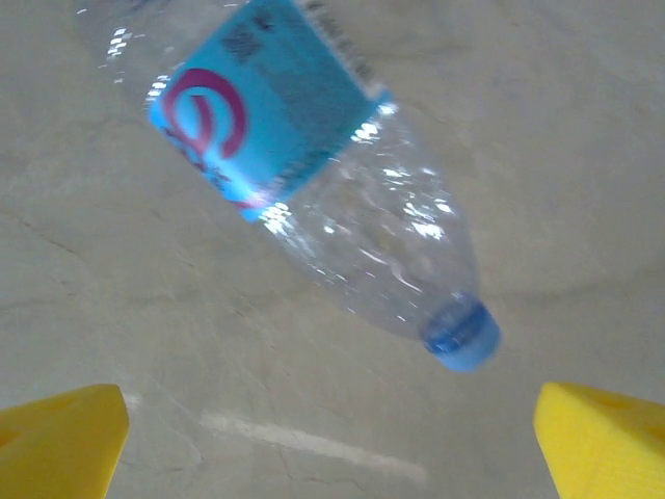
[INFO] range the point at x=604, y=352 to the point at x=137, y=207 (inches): 10.5
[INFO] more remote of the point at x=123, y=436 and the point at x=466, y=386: point at x=466, y=386
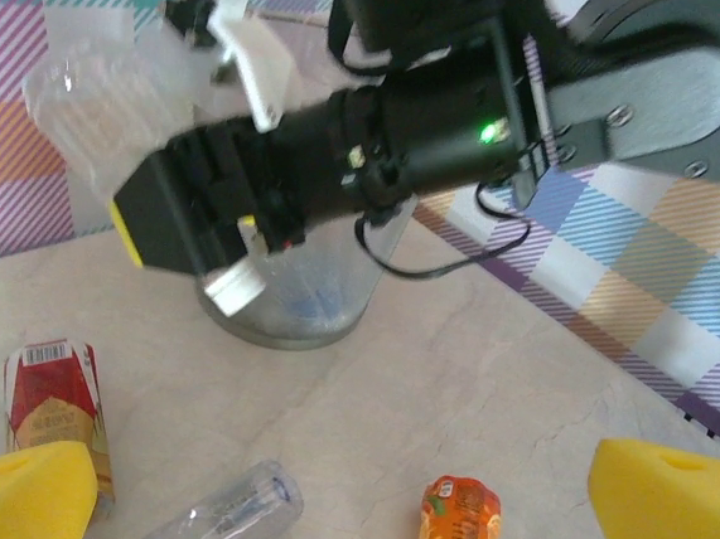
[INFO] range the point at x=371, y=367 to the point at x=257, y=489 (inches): 8.1
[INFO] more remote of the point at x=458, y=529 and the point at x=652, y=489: point at x=458, y=529
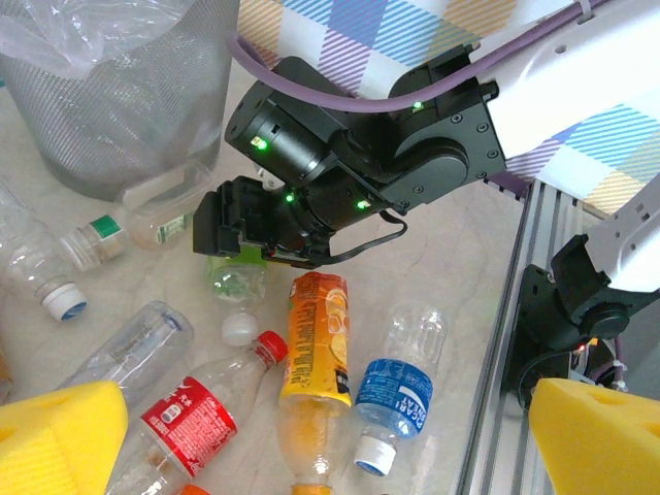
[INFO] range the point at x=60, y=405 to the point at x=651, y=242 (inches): 15.9
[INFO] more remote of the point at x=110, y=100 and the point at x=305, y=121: point at x=110, y=100
